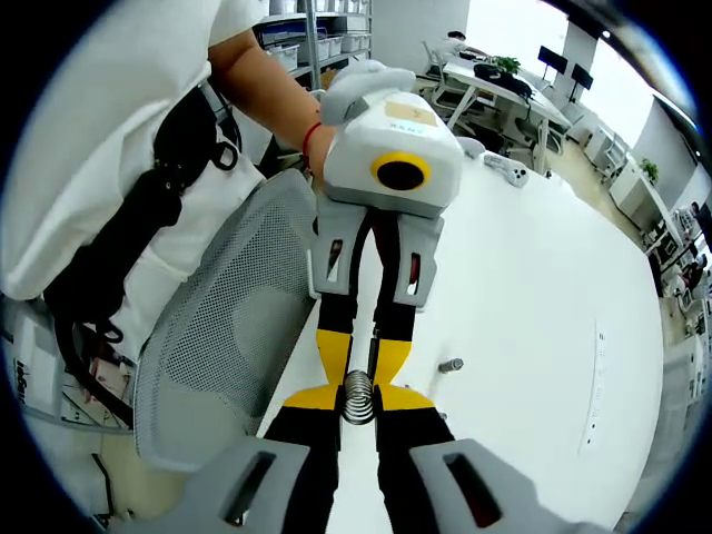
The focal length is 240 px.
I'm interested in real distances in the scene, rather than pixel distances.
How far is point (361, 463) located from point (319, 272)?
26.9 centimetres

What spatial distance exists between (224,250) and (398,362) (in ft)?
0.792

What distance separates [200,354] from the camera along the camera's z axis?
23.4cm

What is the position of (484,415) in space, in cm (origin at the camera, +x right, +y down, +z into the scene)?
(17.9, 20.2, 26.0)

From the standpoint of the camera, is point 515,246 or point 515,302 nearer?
point 515,302

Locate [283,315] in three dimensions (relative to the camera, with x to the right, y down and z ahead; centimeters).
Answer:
(-11.6, 6.0, 33.6)

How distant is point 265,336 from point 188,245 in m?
0.185

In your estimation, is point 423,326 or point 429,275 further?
point 423,326

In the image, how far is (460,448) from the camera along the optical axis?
0.163 ft

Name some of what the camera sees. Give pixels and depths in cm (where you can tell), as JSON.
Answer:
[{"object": "grey mesh chair", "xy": [223, 334]}, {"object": "spring", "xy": [356, 395], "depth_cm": 10.3}]

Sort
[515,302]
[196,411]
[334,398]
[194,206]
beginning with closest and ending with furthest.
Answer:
[334,398], [194,206], [196,411], [515,302]

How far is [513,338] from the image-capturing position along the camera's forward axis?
0.311 metres

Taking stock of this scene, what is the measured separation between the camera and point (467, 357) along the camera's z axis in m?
0.303

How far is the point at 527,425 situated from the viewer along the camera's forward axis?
0.790 ft

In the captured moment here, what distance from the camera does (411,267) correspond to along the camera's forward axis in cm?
14.7

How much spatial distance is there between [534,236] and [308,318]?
19.23 inches

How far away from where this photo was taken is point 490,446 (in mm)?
235

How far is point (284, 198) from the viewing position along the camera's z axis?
29.7 centimetres
